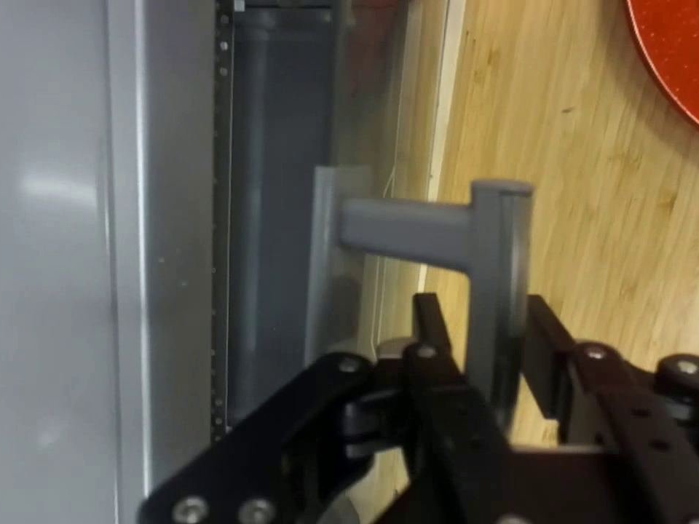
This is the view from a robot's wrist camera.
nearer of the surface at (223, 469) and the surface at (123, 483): The surface at (223, 469)
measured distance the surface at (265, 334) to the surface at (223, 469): 0.318 m
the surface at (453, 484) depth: 0.077 m
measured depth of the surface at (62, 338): 0.173 m
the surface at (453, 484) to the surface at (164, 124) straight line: 0.122 m
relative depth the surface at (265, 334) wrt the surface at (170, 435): 0.225 m
